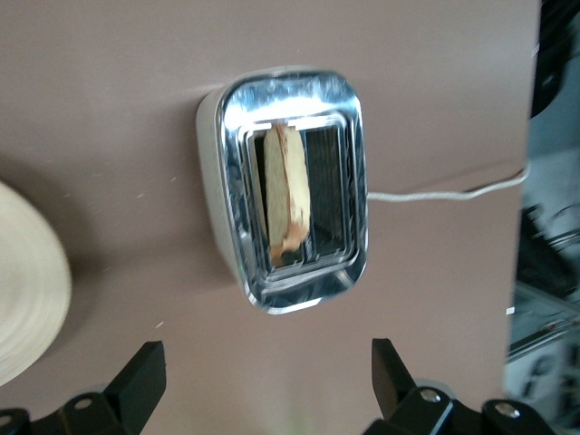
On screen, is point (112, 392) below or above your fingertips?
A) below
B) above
A) below
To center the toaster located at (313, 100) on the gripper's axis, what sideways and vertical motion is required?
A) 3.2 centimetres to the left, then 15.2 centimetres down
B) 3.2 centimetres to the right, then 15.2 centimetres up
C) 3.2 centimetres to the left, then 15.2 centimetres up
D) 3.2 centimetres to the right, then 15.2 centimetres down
B) 3.2 centimetres to the right, then 15.2 centimetres up
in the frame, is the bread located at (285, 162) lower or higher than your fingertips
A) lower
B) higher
B) higher
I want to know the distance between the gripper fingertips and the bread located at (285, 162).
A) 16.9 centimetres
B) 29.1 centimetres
A) 16.9 centimetres
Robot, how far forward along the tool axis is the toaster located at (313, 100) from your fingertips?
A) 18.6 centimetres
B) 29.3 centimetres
A) 18.6 centimetres
